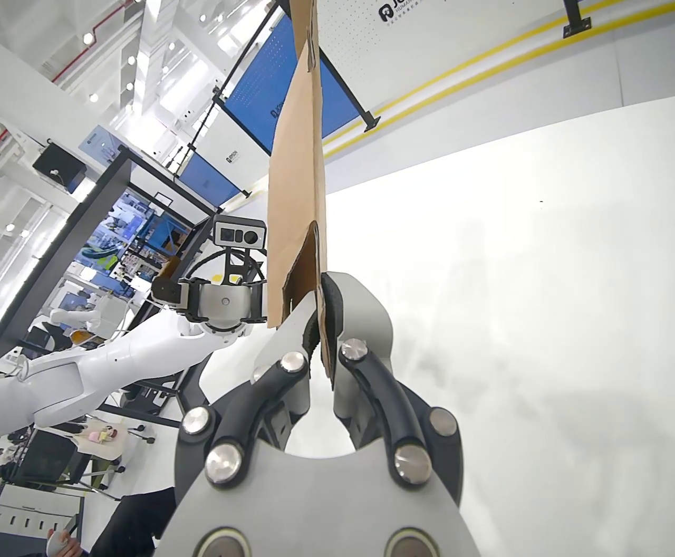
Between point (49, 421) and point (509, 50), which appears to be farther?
point (509, 50)

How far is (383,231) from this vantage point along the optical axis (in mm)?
452

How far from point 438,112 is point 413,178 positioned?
173.1 cm

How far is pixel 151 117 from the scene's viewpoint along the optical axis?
12.950 feet

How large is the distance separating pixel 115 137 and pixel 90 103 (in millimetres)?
764

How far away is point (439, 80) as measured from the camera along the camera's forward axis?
1802 millimetres

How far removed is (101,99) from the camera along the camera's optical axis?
3.484 metres

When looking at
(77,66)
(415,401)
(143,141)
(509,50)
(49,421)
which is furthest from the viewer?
(143,141)

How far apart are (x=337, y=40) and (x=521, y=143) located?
7.136ft

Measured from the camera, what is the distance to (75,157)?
3.201 meters

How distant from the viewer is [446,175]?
410 mm

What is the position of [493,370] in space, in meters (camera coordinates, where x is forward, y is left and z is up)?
(0.236, -0.158, -0.084)

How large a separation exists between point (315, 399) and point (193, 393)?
85.6 cm

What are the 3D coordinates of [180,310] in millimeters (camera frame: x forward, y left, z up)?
(253, 147, -29)

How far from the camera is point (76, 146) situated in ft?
10.291

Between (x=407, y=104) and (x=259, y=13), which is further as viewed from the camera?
(x=259, y=13)

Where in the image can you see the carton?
(295,211)

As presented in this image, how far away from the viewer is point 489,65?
4.934 feet
